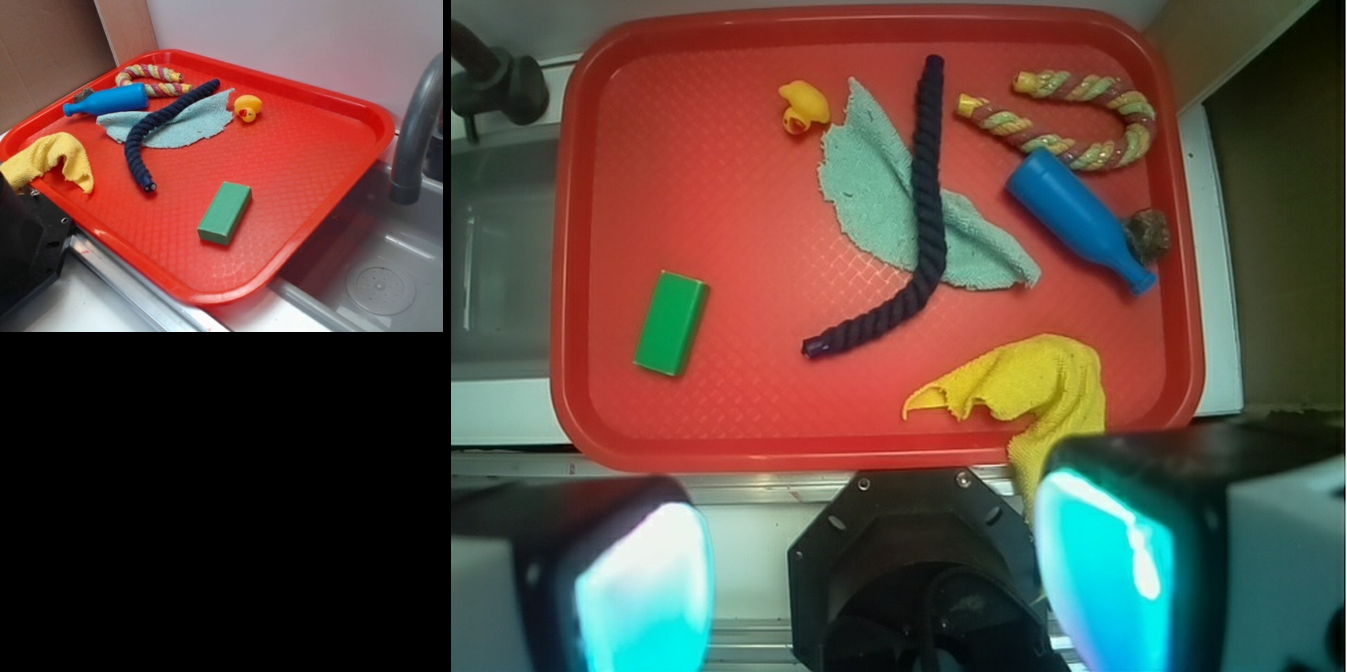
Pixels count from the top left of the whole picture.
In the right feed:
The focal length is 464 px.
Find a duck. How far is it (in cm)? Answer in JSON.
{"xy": [804, 105], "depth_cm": 31.2}
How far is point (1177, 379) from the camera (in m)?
0.305
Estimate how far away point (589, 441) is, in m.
0.291
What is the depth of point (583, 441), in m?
0.292
